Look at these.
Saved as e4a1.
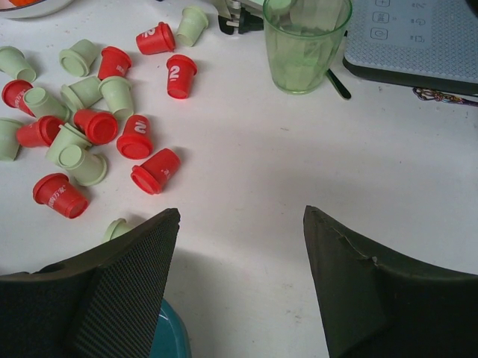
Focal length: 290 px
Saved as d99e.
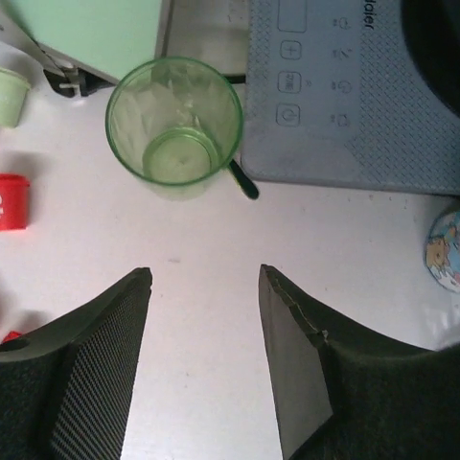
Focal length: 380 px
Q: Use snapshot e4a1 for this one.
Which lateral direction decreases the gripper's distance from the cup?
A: Left
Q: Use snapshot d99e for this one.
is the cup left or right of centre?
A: Left
